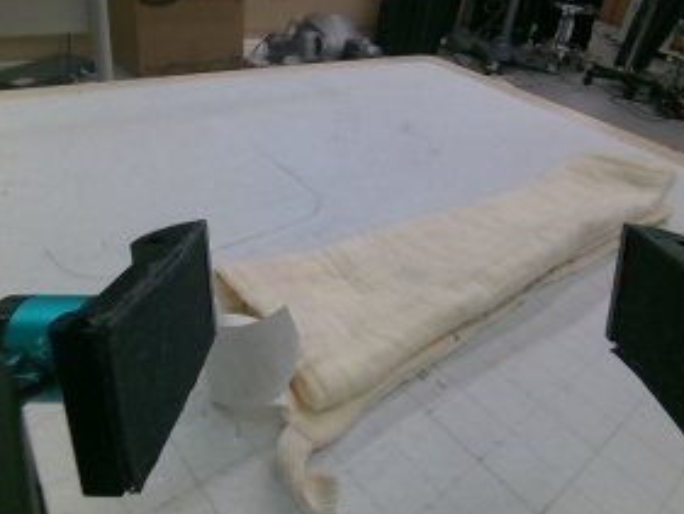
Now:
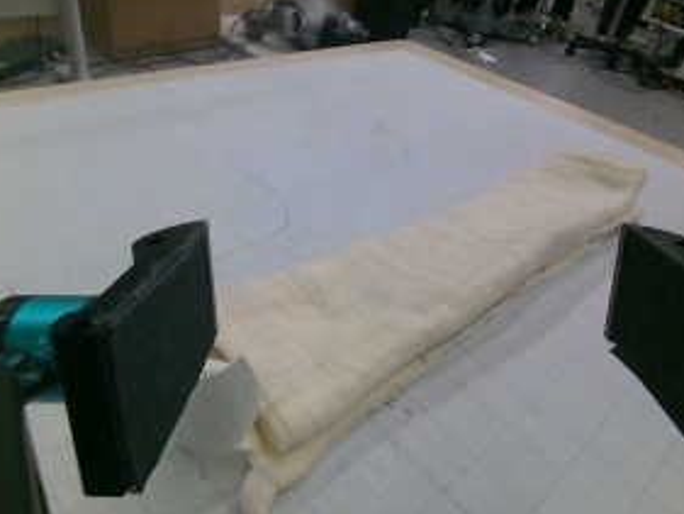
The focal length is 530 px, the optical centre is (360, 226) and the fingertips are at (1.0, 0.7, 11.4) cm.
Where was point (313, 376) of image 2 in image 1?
[348, 343]
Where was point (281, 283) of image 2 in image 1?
[315, 258]
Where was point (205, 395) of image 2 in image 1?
[244, 342]
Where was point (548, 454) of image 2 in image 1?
[584, 431]
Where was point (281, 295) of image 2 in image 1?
[315, 269]
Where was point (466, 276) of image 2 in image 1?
[498, 257]
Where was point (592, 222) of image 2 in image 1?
[622, 217]
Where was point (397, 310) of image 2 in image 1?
[430, 286]
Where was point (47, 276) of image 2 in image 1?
[85, 245]
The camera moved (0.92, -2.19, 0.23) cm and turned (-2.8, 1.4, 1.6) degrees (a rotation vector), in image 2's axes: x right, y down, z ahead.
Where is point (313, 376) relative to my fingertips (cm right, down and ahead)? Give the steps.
Match in image 1: (348, 343)
Lens distortion: small
Without the rotation = (348, 343) rotated by (2.8, -1.4, -1.6) degrees = (338, 317)
Parallax in y = 317 − 376 = -59 px
Pixels from centre = 317 − 226 = 91 px
Depth = (focal length × move down − pixels from centre × move ahead) ÷ parallax = (530 × (-2.19) − 91 × 0.23) ÷ (-59) = (-1160.7 − 20.93) ÷ (-59) = -1181.63 ÷ (-59) = 20.0 cm
Right of the camera = (x − centre x) × depth ÷ focal length = (313 − 360) × 20.0 ÷ 530 = -1.8 cm
Down from the camera = (y − centre y) × depth ÷ focal length = (376 − 226) × 20.0 ÷ 530 = 5.7 cm
Offset = (right, down, depth) − fingertips = (-1.8, 5.7, 20.0) − (1.0, 0.7, 11.4) = (-2.8, 5.0, 8.6) cm
Would the fingertips close on that exact spot? no
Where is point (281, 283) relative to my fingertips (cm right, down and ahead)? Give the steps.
Match in image 1: (315, 258)
Lens distortion: small
Without the rotation = (315, 258) rotated by (2.8, -1.4, -1.6) degrees = (303, 234)
Parallax in y = 234 − 283 = -49 px
Pixels from centre = 234 − 226 = 8 px
Depth = (focal length × move down − pixels from centre × move ahead) ÷ parallax = (530 × (-2.19) − 8 × 0.23) ÷ (-49) = (-1160.7 − 1.84) ÷ (-49) = -1162.54 ÷ (-49) = 23.7 cm
Right of the camera = (x − centre x) × depth ÷ focal length = (281 − 360) × 23.7 ÷ 530 = -3.5 cm
Down from the camera = (y − centre y) × depth ÷ focal length = (283 − 226) × 23.7 ÷ 530 = 2.5 cm
Offset = (right, down, depth) − fingertips = (-3.5, 2.5, 23.7) − (1.0, 0.7, 11.4) = (-4.5, 1.8, 12.3) cm
Would the fingertips close on that exact spot? no
